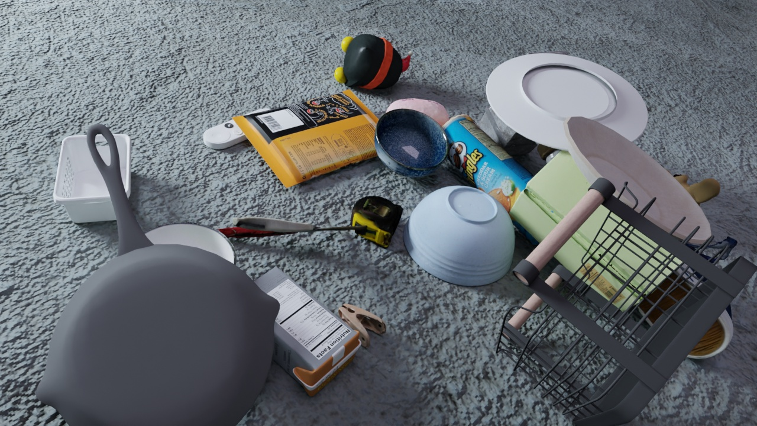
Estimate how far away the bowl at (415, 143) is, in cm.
81.9
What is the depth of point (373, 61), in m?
0.934
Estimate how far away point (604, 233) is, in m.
0.616
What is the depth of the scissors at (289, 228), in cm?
63.4
